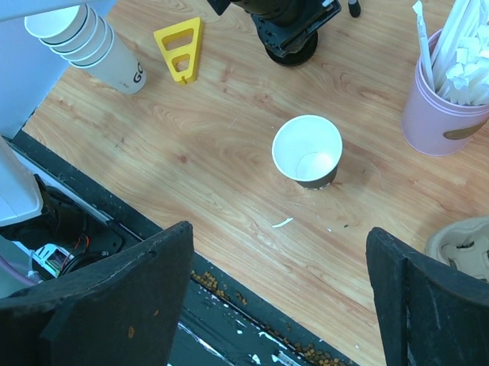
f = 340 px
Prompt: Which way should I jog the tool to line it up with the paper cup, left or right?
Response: Right

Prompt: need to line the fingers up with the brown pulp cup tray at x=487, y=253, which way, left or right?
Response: Right

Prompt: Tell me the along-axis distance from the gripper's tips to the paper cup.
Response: 0.261 m

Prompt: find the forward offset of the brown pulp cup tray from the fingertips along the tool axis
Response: 0.126 m

